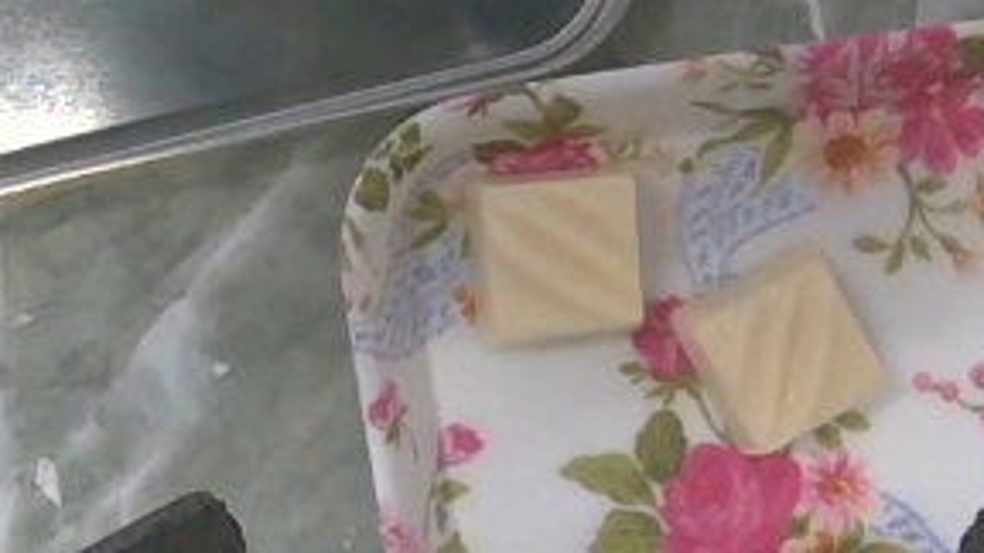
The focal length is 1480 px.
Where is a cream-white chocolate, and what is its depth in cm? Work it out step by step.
Location: (770, 336)
Edges: (738, 277), (818, 424)
Apparent size = √((818 − 738)² + (424 − 277)²) = 167 px
Real size ≈ 2.6 cm
Distance = focal length × real size / apparent size = 1480 × 2.6 / 167 = 23.0 cm
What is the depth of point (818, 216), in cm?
23.9
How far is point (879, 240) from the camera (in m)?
0.241
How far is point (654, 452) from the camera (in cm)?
24.0
